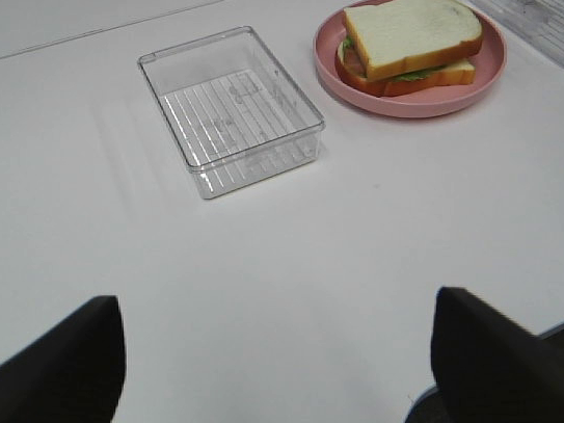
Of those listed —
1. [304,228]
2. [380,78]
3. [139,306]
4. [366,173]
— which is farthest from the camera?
[380,78]

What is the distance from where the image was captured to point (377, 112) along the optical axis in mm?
530

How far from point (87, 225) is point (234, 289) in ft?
0.50

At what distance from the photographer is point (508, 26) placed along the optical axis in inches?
24.68

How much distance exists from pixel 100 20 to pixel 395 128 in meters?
0.43

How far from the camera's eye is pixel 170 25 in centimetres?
66.7

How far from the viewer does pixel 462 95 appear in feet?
1.78

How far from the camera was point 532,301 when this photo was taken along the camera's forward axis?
39.7cm

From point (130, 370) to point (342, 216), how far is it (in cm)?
21.3

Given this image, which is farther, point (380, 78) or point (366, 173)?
point (380, 78)

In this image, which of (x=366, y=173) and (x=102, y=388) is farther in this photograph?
(x=366, y=173)

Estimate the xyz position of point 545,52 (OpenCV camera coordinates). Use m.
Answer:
(0.303, -0.183, 0.592)

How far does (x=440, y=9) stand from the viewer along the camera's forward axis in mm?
565

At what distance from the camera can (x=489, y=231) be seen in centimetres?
44.0

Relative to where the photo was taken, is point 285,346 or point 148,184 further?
point 148,184

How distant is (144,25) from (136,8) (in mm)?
46

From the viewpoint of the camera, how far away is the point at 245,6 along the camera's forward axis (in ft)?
2.26

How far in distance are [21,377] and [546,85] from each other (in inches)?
23.65

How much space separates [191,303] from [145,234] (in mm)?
85

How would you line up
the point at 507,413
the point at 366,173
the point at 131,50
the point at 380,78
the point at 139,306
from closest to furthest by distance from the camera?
the point at 507,413 < the point at 139,306 < the point at 366,173 < the point at 380,78 < the point at 131,50

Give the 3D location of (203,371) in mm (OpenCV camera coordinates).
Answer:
(-56, 114, 371)

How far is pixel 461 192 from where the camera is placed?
46.8cm

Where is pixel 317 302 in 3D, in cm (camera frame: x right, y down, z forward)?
(2.7, 7.1, 40.3)
